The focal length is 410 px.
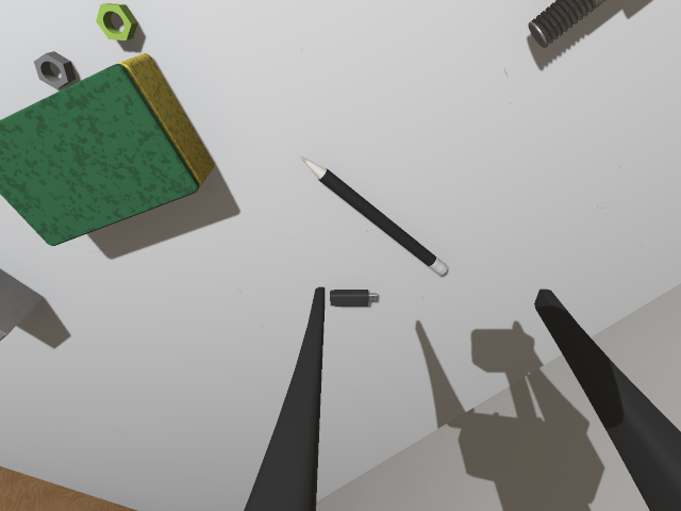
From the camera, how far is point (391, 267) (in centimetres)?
30.9

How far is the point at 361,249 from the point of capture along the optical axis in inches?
11.82

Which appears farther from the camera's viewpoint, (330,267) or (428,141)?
(330,267)

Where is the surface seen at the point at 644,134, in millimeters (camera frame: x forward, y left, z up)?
(247, -185, 74)

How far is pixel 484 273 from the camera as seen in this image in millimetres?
310

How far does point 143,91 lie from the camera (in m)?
0.210

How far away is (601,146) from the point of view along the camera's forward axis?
0.826ft

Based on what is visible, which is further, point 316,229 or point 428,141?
point 316,229

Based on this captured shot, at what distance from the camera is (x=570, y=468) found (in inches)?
15.83

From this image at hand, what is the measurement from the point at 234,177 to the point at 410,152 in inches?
4.57

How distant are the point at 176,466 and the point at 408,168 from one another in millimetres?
451

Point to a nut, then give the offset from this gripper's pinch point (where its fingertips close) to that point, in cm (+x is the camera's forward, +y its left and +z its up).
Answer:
[109, 26], offset (8.9, 15.2, 13.5)

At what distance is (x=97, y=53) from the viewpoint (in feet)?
0.750

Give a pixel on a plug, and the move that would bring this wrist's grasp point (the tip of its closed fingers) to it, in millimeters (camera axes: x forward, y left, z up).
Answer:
(351, 297), offset (188, 20, -20)

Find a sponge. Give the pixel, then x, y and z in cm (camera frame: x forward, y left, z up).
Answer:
(100, 152), at (22.2, 13.1, 5.6)

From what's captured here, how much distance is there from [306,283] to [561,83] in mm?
214

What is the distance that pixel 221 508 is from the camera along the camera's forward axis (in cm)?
54.5

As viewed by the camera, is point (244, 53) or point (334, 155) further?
point (334, 155)

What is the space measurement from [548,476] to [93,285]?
1.534ft

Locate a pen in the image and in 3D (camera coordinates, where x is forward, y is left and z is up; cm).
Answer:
(376, 216), at (27.4, -2.4, 2.6)

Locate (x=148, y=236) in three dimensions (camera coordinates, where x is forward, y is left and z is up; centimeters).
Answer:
(29.8, 14.1, 1.4)
